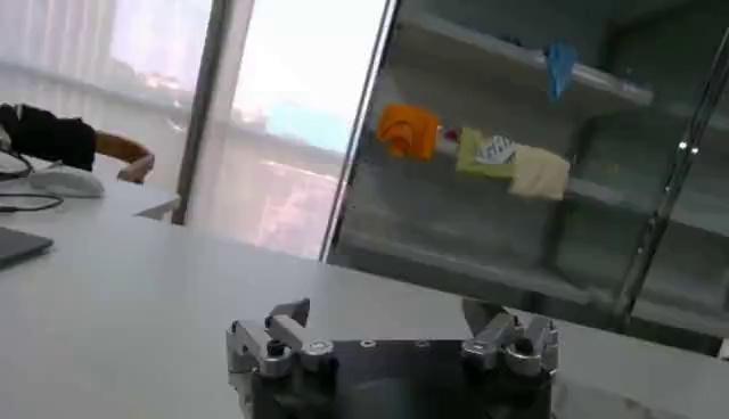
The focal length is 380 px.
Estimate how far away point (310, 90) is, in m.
1.668
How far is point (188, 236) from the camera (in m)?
0.595
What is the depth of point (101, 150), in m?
1.543
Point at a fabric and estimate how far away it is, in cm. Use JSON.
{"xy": [408, 124], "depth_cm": 113.7}
